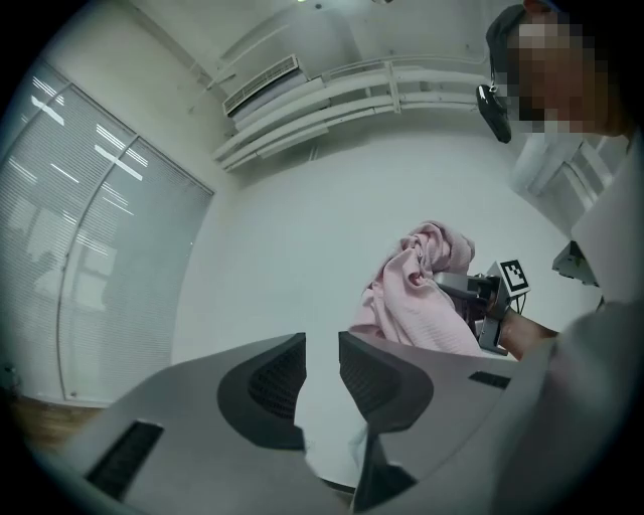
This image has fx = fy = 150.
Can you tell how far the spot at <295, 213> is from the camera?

The depth of the spot at <295, 213> is 116.4 cm.

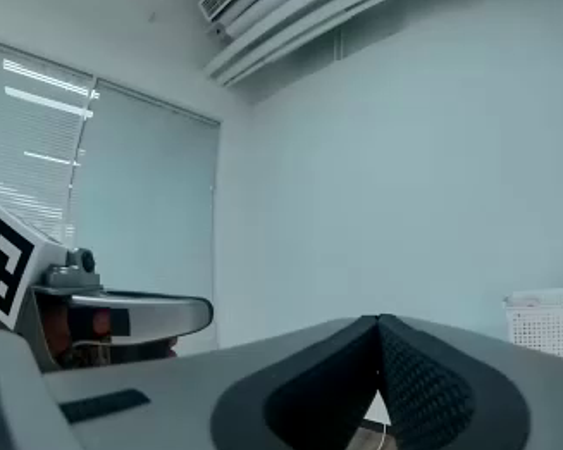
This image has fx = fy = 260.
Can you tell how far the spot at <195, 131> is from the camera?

The depth of the spot at <195, 131> is 216.3 cm.

